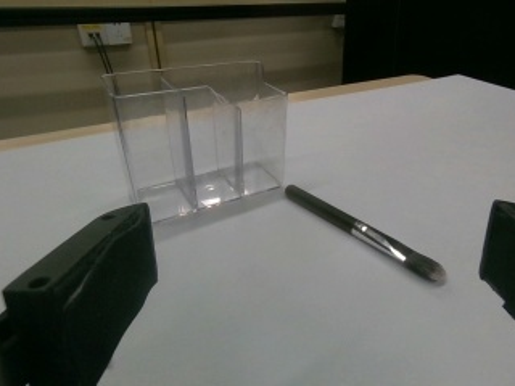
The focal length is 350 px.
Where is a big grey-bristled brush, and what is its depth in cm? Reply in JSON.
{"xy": [419, 262], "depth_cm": 23.1}
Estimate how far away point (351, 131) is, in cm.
44.0
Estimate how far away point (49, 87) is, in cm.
122.7
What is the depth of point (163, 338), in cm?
18.9
